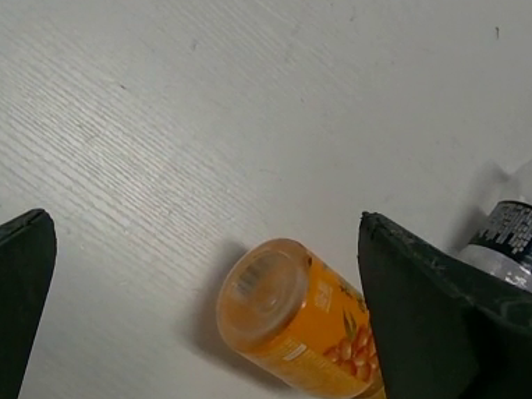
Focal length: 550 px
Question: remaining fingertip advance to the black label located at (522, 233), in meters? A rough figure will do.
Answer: 0.11

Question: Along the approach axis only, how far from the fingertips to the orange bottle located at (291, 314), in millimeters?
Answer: 25

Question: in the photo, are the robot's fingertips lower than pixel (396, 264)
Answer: Nope.

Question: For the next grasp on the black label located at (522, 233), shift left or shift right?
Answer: right

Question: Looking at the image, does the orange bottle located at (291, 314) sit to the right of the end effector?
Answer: Yep.

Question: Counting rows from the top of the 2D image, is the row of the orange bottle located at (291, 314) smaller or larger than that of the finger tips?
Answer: Larger.

